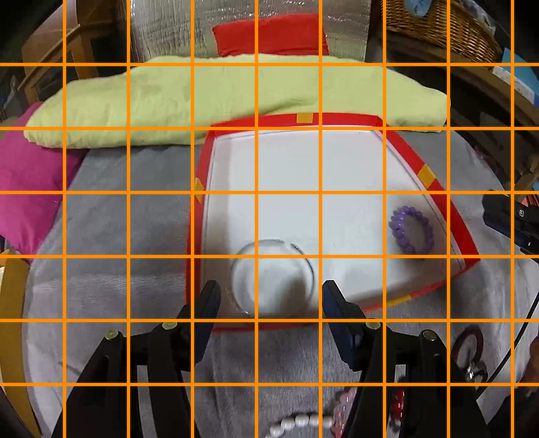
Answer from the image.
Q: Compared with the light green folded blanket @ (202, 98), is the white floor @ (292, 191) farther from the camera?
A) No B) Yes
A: A)
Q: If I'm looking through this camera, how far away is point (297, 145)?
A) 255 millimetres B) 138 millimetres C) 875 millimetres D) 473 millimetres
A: A)
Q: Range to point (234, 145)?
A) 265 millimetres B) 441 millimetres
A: A)
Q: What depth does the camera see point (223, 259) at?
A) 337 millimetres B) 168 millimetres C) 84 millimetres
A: B)
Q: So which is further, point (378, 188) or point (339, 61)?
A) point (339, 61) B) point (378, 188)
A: A)
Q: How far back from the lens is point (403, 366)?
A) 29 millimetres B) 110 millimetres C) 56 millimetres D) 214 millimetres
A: B)
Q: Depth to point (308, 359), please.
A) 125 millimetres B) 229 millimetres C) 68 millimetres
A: A)
